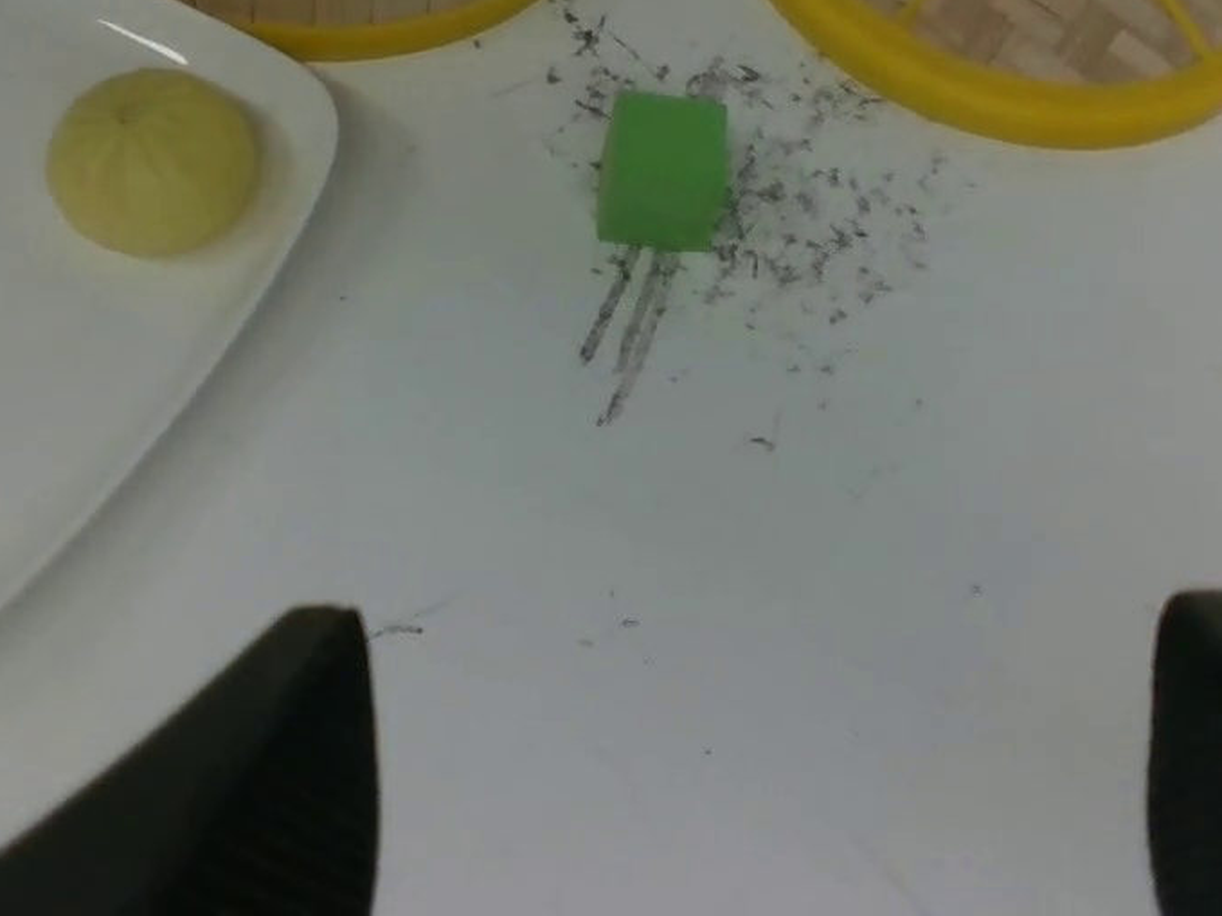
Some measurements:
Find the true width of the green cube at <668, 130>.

About 0.038 meters

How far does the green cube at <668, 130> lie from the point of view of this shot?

About 0.493 meters

